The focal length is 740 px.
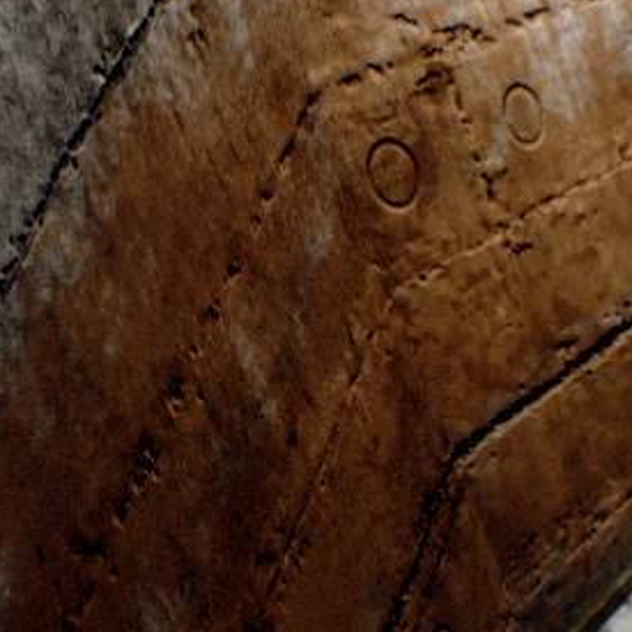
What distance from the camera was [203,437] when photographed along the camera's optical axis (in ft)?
3.34

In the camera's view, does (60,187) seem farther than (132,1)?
No

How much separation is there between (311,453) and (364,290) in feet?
0.94

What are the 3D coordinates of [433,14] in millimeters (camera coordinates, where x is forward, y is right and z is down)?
(1422, 195, -517)

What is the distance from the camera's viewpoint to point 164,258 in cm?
102

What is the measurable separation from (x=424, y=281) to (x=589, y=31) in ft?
2.45

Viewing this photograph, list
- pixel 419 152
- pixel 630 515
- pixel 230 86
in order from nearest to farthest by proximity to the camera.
pixel 230 86 < pixel 419 152 < pixel 630 515

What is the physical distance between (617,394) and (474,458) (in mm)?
449

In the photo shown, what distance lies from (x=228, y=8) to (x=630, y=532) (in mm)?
1283

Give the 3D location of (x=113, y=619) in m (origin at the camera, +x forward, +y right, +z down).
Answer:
(0.90, -0.27, 0.40)

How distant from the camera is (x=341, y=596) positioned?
44.1 inches

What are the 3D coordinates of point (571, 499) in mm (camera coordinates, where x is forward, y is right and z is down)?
(1485, 496, 372)

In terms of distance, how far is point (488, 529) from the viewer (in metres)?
1.34

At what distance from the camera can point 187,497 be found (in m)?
0.99

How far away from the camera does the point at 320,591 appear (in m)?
1.10

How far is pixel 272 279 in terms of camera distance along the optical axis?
44.5 inches

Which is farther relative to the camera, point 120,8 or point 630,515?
point 630,515

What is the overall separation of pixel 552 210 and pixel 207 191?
78cm

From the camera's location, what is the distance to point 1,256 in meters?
0.89

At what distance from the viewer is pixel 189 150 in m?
1.08

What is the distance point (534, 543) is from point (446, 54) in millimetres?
911

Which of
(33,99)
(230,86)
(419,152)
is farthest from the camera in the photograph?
(419,152)

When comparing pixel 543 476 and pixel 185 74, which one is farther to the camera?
pixel 543 476
